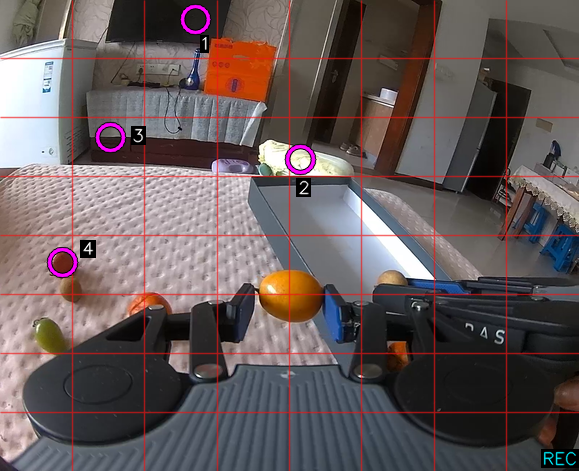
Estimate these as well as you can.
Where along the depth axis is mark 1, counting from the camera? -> 1.45 m
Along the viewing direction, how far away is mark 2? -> 0.50 m
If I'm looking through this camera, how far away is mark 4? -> 0.21 m
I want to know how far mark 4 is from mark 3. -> 1.73 m
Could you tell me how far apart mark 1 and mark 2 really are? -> 1.82 m
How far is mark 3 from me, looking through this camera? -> 1.47 m
